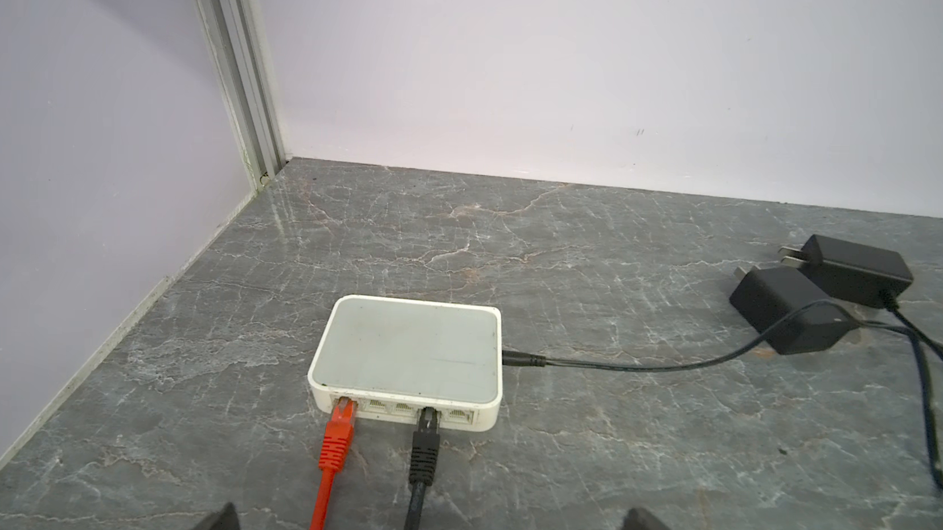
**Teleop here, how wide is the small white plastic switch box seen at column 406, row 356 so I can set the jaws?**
Approx. 7.1cm.

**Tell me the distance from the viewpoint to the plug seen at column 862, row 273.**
Approx. 25.7cm.

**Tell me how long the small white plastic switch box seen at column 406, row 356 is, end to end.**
Approx. 10.3cm.

